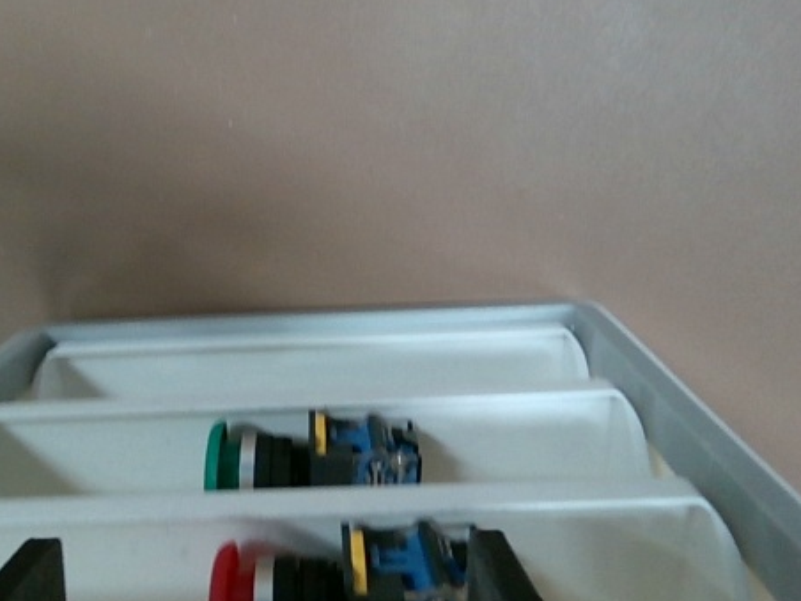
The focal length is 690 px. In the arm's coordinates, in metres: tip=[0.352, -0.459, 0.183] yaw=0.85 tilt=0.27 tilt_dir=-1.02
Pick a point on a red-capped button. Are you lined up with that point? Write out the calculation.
Red-capped button: at (326, 589)
Spot straight below the gripper: (322, 287)
Gap right in the picture ≈ 0.013 m
Gap up in the picture ≈ -0.025 m
Picture right, in the arm's axes = (cos(yaw), sin(yaw)) = (cos(0.85), sin(0.85)) = (0.660, 0.751)
Picture up, in the arm's axes = (-sin(yaw), cos(yaw)) = (-0.751, 0.660)
Move = gap right · picture right + gap up · picture up = 0.013 · (0.660, 0.751) + (-0.025) · (-0.751, 0.660) = (0.027, -0.007) m
Target = tip + move = (0.352, -0.459) + (0.027, -0.007) = (0.379, -0.466) m
Length of the move = √(0.027² + (-0.007)²) = 0.028 m
Lined up (within 0.02 m)? 0.028 ≥ 0.02, so no
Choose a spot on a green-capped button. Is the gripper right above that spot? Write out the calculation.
Green-capped button: at (309, 456)
Spot straight below the gripper: (322, 287)
Gap right in the picture ≈ 0.002 m
Gap up in the picture ≈ -0.028 m
Picture right, in the arm's axes = (cos(yaw), sin(yaw)) = (cos(0.85), sin(0.85)) = (0.660, 0.751)
Picture up, in the arm's axes = (-sin(yaw), cos(yaw)) = (-0.751, 0.660)
Move = gap right · picture right + gap up · picture up = 0.002 · (0.660, 0.751) + (-0.028) · (-0.751, 0.660) = (0.022, -0.017) m
Target = tip + move = (0.352, -0.459) + (0.022, -0.017) = (0.374, -0.476) m
Length of the move = √(0.022² + (-0.017)²) = 0.028 m
Lined up (within 0.02 m)? 0.028 ≥ 0.02, so no
